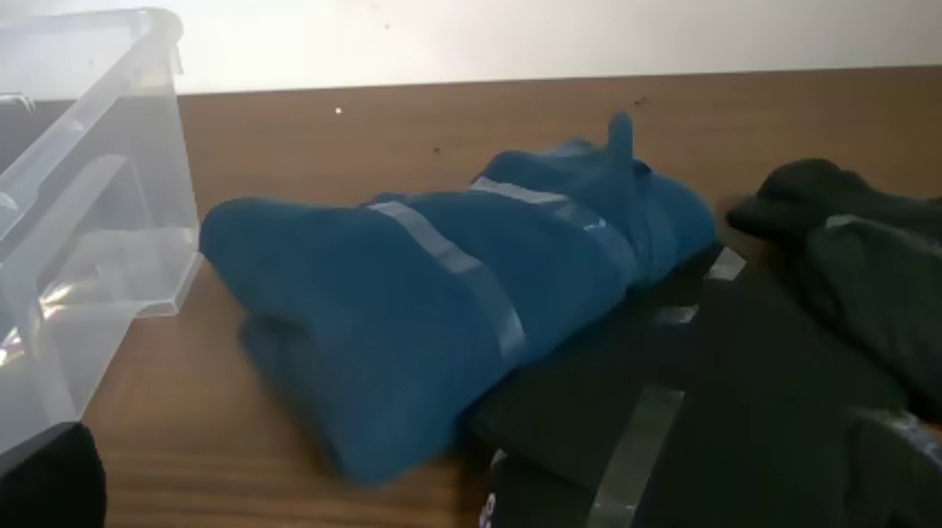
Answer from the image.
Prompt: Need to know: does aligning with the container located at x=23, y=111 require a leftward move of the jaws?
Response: yes

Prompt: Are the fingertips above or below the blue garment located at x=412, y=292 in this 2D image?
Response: below

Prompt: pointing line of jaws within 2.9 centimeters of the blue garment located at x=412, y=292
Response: no

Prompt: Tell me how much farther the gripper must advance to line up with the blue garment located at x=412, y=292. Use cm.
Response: ~15.4 centimeters

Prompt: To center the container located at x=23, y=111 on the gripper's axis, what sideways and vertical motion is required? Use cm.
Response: left by 23.2 centimeters, down by 4.8 centimeters

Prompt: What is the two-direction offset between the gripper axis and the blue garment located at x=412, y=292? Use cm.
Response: left by 1.2 centimeters, down by 7.0 centimeters

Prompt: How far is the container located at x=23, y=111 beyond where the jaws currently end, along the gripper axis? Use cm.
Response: ~30.2 centimeters

